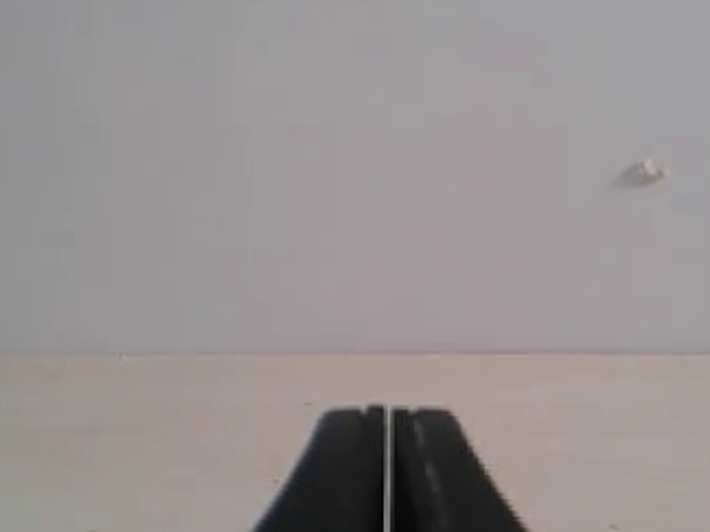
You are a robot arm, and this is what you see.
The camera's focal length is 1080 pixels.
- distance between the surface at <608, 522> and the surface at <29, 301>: 39.3 centimeters
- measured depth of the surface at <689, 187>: 66.2 centimeters
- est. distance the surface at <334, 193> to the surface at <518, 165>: 11.6 centimeters
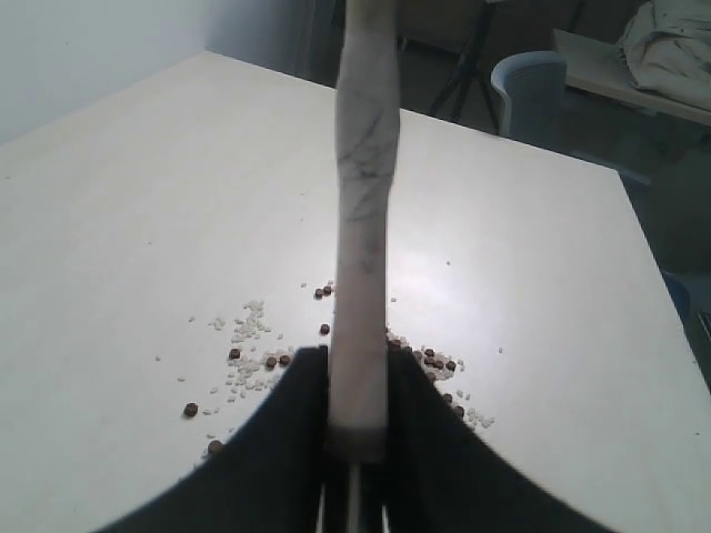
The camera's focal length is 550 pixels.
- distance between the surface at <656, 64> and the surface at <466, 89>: 90.5 centimeters
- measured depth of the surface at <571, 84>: 134.3 centimeters
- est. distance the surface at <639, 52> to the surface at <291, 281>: 133.0 centimeters
